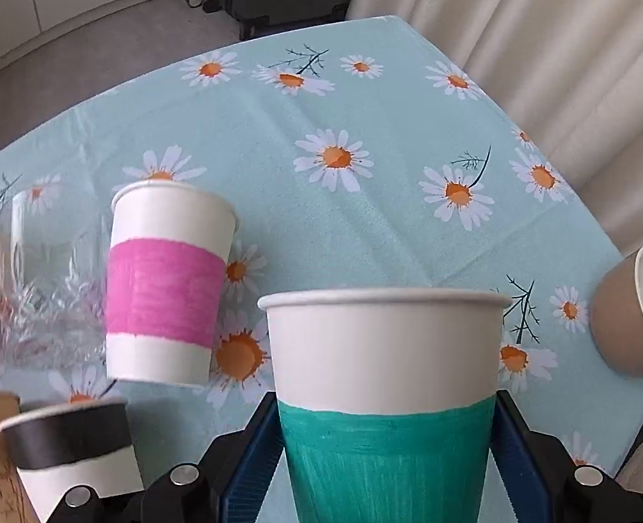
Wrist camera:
Relative to the camera, the point at (451, 83) sits at a depth of 36.1 centimeters.
Checking the point at (534, 287) against the point at (529, 103), the farther from the camera turns out to be the point at (529, 103).
Along the camera's viewing axis, the point at (402, 221) is 27.2 centimeters out.
Comparing how far the point at (576, 285) and the point at (608, 205) are from the camera, the nearer is the point at (576, 285).
Along the camera's viewing axis, the point at (328, 164) is 28.5 centimeters out.
Between the point at (402, 221) and the point at (328, 164), the distance is 7.0 centimeters.
